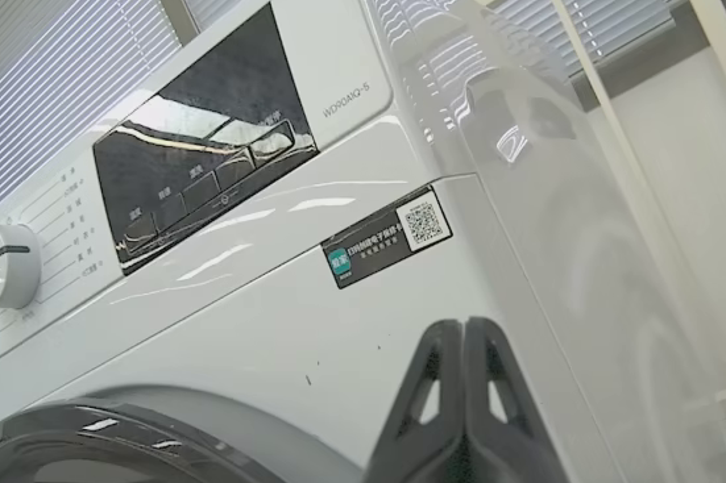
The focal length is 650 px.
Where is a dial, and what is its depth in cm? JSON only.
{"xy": [11, 265], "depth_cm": 38.8}
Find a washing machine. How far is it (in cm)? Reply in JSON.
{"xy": [233, 315], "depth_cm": 33.0}
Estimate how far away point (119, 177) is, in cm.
36.2
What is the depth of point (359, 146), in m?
0.286
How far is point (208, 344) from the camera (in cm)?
34.0
